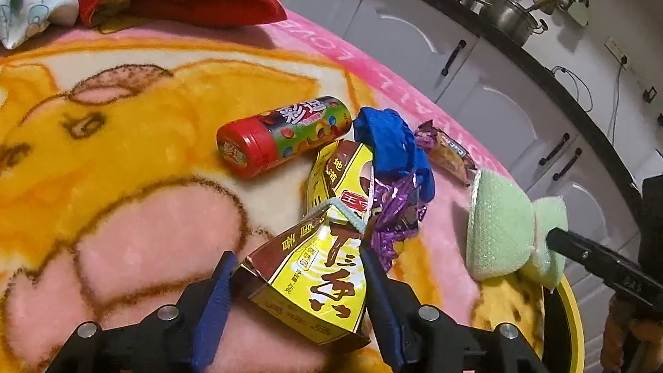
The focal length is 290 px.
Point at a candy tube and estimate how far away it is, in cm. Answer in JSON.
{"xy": [281, 133], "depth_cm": 15.0}
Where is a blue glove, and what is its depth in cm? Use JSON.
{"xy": [393, 147], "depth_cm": 16.9}
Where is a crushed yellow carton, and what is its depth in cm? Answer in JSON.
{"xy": [314, 281], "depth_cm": 10.0}
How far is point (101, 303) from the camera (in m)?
0.088
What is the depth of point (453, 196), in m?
0.226
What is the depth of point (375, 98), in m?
0.289
